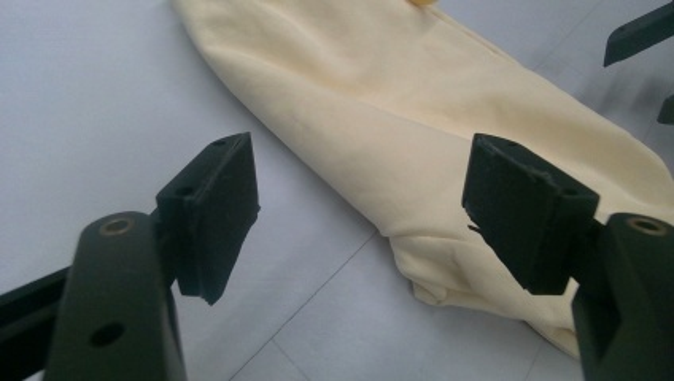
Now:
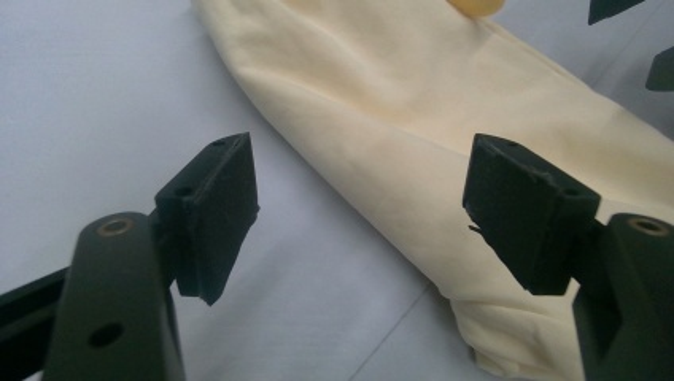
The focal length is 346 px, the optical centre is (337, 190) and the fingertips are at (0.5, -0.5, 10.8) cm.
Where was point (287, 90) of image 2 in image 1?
[249, 64]
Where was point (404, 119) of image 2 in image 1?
[355, 92]
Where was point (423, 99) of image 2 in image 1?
[372, 74]
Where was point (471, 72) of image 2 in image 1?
[417, 52]
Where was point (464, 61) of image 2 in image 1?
[411, 43]
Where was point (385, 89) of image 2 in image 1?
[337, 66]
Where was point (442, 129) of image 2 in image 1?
[391, 99]
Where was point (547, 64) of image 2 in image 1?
[486, 46]
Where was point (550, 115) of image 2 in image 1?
[486, 87]
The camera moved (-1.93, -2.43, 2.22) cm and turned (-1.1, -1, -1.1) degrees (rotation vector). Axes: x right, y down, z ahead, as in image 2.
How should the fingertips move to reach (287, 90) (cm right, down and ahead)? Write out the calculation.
Match in image 1: (249, 64)
Lens distortion: small
Corrected for the turn = (249, 64) rotated by (1.1, 1, 1.1) degrees = (257, 55)
Shift in y = 55 - 90 = -35 px
Pixels from centre = 55 - 190 = -135 px
Depth = (focal length × move down - pixels from centre × move ahead) / shift = (346 × (-2.43) - (-135) × 2.22) / (-35) = (-840.78 - (-299.7)) / (-35) = -541.08 / (-35) = 15.5 cm
Right of the camera = (x - centre x) × depth / focal length = (287 - 337) × 15.5 / 346 = -2.2 cm
Down from the camera = (y - centre y) × depth / focal length = (90 - 190) × 15.5 / 346 = -4.5 cm
From the fingertips = (right, down, depth) - fingertips = (-2.2, -4.5, 15.5) - (0.5, -0.5, 10.8) = (-2.7, -4.0, 4.7) cm
Between the fingers? no
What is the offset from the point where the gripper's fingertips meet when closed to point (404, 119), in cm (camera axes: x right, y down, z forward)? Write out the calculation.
Match in image 1: (355, 92)
Lens distortion: small
Corrected for the turn = (355, 92) rotated by (1.1, 1, 1.1) degrees = (363, 85)
Shift in x = 363 - 404 = -41 px
Pixels from centre = 363 - 337 = 26 px
Depth = (focal length × move right - pixels from centre × move ahead) / shift = (346 × (-1.93) - 26 × 2.22) / (-41) = (-667.78 - 57.72) / (-41) = -725.5 / (-41) = 17.7 cm
Right of the camera = (x - centre x) × depth / focal length = (404 - 337) × 17.7 / 346 = 3.4 cm
Down from the camera = (y - centre y) × depth / focal length = (119 - 190) × 17.7 / 346 = -3.6 cm
From the fingertips = (right, down, depth) - fingertips = (3.4, -3.6, 17.7) - (0.5, -0.5, 10.8) = (2.9, -3.1, 6.9) cm
Between the fingers? no
